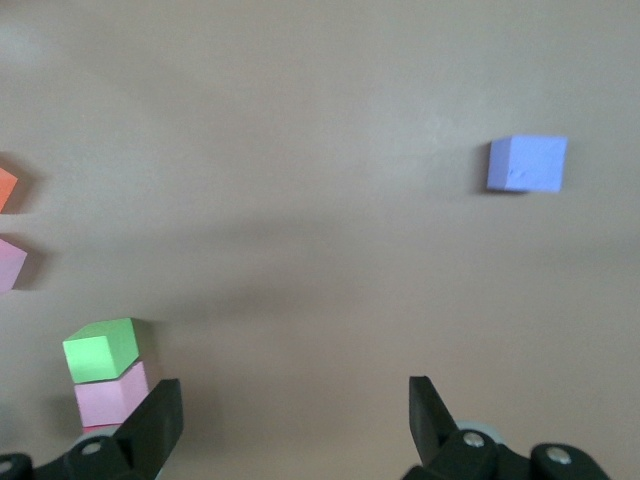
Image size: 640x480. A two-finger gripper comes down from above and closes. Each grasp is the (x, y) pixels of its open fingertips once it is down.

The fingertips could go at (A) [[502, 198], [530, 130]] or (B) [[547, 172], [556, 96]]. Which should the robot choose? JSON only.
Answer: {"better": "A", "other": "finger_hits_object"}

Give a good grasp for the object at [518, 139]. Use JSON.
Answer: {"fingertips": [[516, 202], [532, 126]]}

